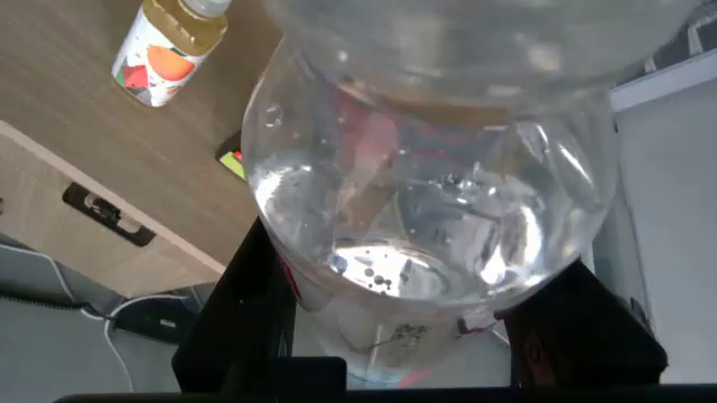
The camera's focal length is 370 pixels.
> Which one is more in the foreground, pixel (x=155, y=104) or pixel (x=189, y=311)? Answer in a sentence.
That's pixel (x=155, y=104).
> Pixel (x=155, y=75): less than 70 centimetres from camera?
Yes
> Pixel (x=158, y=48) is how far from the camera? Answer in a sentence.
It's 35.0 centimetres away.
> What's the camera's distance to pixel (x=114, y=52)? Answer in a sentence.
That's 39.9 centimetres.
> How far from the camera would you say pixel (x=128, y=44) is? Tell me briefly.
About 36.2 centimetres from the camera.
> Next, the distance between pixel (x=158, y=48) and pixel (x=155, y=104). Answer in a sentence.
The distance is about 8.4 centimetres.
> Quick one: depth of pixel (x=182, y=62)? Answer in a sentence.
Pixel (x=182, y=62) sits about 36.8 centimetres away.
